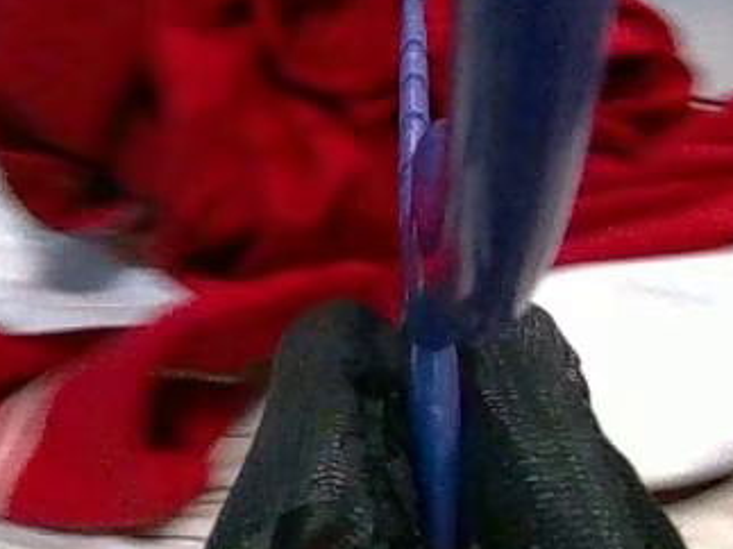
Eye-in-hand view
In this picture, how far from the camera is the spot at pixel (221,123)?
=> Approx. 21.7 cm.
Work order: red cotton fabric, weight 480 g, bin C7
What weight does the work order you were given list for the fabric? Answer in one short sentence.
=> The work order lists a weight of 480 g.
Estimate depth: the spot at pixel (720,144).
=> Approx. 25.4 cm.
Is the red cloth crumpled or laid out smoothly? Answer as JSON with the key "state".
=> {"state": "crumpled"}
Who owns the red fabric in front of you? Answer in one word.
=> Unknown
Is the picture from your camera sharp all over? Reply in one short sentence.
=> No, much of it is blurry, including the red cloth in the background.
